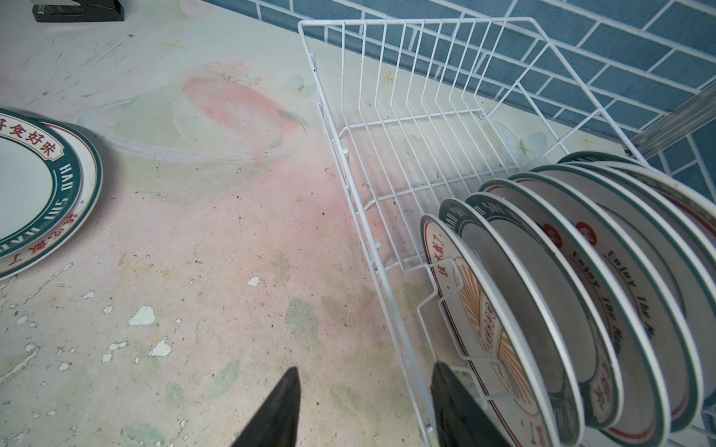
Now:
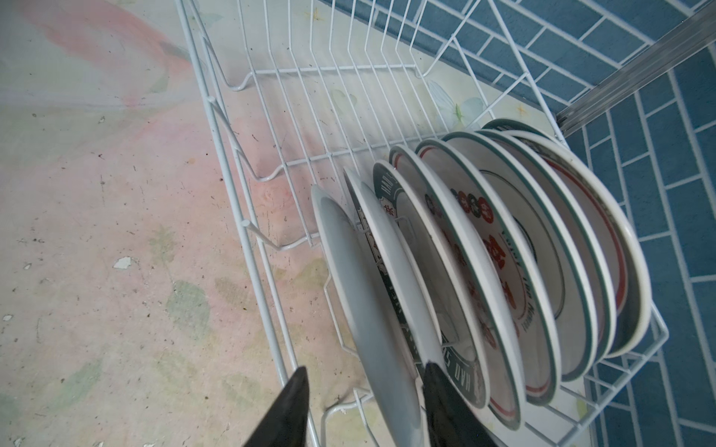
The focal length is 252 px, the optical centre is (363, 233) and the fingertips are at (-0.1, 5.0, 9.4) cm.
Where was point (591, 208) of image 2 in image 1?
[708, 230]
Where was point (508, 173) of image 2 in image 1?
[615, 199]
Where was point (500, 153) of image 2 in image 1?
[606, 183]
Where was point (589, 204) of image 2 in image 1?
[705, 226]
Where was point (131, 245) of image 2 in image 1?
[259, 267]
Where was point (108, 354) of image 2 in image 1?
[244, 356]
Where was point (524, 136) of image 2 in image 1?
[618, 166]
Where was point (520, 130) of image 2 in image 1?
[608, 161]
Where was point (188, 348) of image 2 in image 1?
[302, 357]
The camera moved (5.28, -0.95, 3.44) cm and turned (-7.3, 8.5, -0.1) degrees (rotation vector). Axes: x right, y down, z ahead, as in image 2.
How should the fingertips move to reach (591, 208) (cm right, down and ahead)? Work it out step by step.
Same point in image 1: (708, 230)
Lens distortion: small
Corrected for the turn = (708, 230) rotated by (7.3, -8.5, 0.1) degrees = (620, 201)
Parallax in x = 620 − 591 = 29 px
Pixels from centre = 620 − 363 = 257 px
Depth = (focal length × move right − pixels from centre × move ahead) ÷ parallax = (252 × 5.28 − 257 × 3.44) ÷ 29 = (1330.56 − 884.08) ÷ 29 = 446.48 ÷ 29 = 15.4 cm
Right of the camera = (x − centre x) × depth ÷ focal length = (591 − 363) × 15.4 ÷ 252 = 13.9 cm
Down from the camera = (y − centre y) × depth ÷ focal length = (208 − 233) × 15.4 ÷ 252 = -1.5 cm
From the fingertips = (right, down, depth) − fingertips = (13.9, -1.5, 15.4) − (-0.1, 5.0, 9.4) = (14.0, -6.5, 6.0) cm
Between the fingers? no
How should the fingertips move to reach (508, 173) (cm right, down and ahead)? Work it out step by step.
Same point in image 1: (615, 199)
Lens distortion: small
Corrected for the turn = (615, 199) rotated by (7.3, -8.5, 0.1) degrees = (554, 172)
Parallax in x = 554 − 508 = 46 px
Pixels from centre = 554 − 363 = 191 px
Depth = (focal length × move right − pixels from centre × move ahead) ÷ parallax = (252 × 5.28 − 191 × 3.44) ÷ 46 = (1330.56 − 657.04) ÷ 46 = 673.52 ÷ 46 = 14.6 cm
Right of the camera ≈ 8.4 cm
Down from the camera ≈ -3.3 cm
From the fingertips = (right, down, depth) − fingertips = (8.4, -3.3, 14.6) − (-0.1, 5.0, 9.4) = (8.5, -8.3, 5.2) cm
Between the fingers? no
